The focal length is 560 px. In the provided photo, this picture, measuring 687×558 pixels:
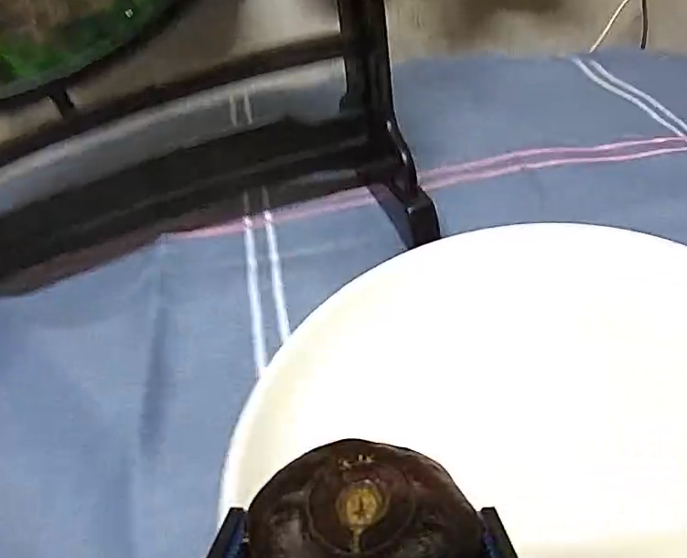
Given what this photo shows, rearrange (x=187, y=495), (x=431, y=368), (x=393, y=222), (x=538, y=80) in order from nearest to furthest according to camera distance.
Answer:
(x=187, y=495) < (x=431, y=368) < (x=393, y=222) < (x=538, y=80)

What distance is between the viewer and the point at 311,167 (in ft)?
1.104

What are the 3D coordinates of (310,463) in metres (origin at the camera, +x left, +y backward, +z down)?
(0.007, -0.111, 0.037)

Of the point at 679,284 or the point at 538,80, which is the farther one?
the point at 538,80

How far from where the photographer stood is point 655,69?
44.9cm

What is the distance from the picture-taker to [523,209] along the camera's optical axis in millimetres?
309

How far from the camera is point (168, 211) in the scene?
0.328m

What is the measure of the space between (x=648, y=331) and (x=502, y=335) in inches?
2.67

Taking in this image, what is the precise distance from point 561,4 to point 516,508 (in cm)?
100.1

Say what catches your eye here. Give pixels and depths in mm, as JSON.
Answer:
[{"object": "blue cloth", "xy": [589, 161], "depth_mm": 337}, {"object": "big white plate", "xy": [589, 364], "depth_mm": 218}]

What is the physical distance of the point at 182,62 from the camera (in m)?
0.896

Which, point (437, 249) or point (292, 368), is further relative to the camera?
point (437, 249)

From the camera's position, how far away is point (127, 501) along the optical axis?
0.201 m

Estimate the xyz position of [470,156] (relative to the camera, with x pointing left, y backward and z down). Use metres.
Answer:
(-0.082, -0.360, -0.082)

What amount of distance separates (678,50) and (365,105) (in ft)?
3.318

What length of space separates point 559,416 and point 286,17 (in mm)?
858

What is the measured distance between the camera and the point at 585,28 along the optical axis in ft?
3.060

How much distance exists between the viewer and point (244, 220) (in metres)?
0.356
